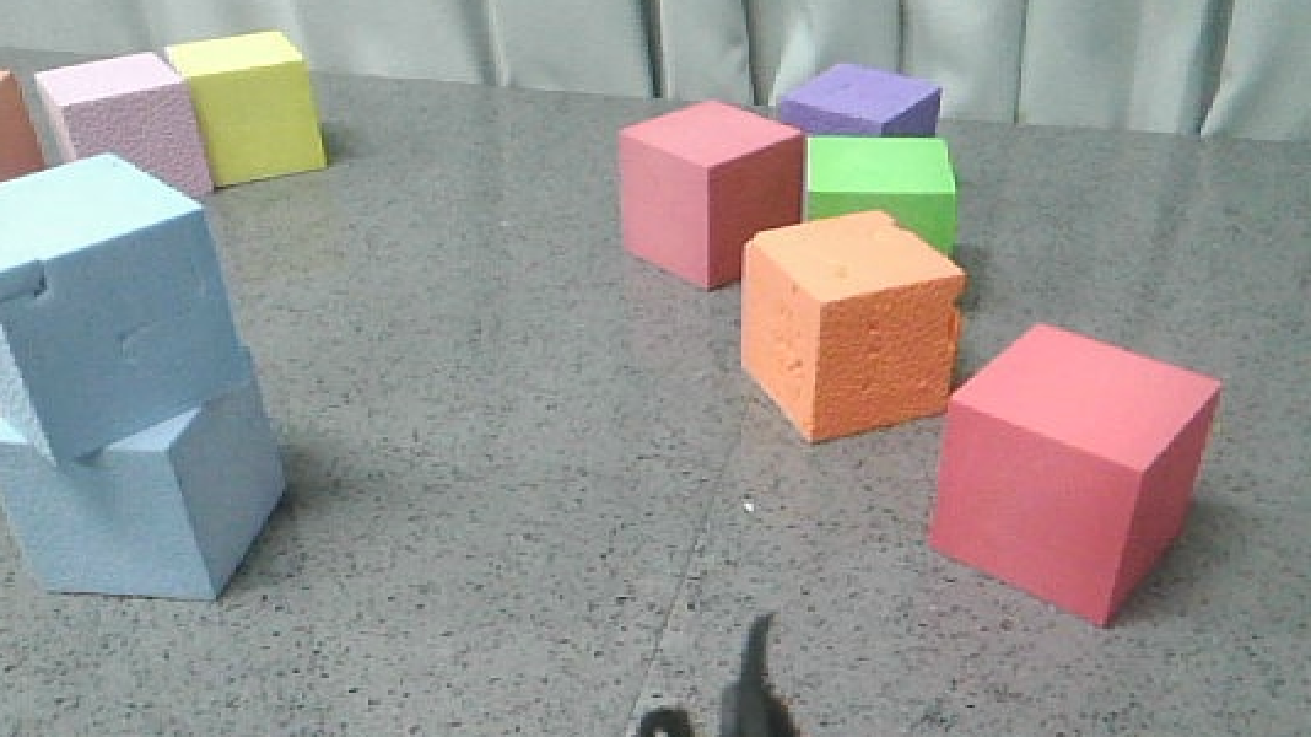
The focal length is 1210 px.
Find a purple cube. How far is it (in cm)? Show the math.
Pixel: (853, 101)
Endpoints: (782, 98), (939, 101)
Span in the image = √((939 - 782)² + (101 - 98)²) = 157 px
True span ≈ 7.7 cm
Distance from the camera = focal length · true span / span in the image = 1210 · 7.7 / 157 = 59.3 cm
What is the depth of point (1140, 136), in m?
0.708
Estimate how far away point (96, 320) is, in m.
0.337
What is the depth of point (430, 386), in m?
0.488
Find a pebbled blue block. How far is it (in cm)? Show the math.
Pixel: (77, 286)
Endpoints: (39, 173), (126, 434)
Span in the image = √((126 - 39)² + (434 - 173)²) = 275 px
True span ≈ 8.2 cm
Distance from the camera = focal length · true span / span in the image = 1210 · 8.2 / 275 = 36.1 cm
